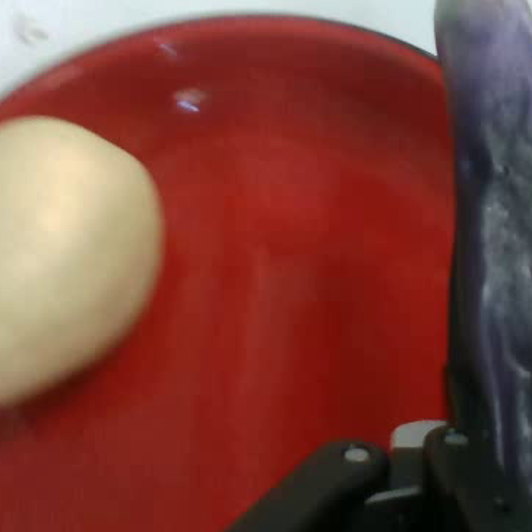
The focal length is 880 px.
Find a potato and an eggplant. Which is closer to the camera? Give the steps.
Potato: at (31, 255), depth ≈ 25.6 cm
Eggplant: at (525, 271), depth ≈ 16.5 cm
Depths: 16.5 < 25.6
Answer: eggplant
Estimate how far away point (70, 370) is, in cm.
28.5
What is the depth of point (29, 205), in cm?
25.8
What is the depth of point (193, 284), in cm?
31.6
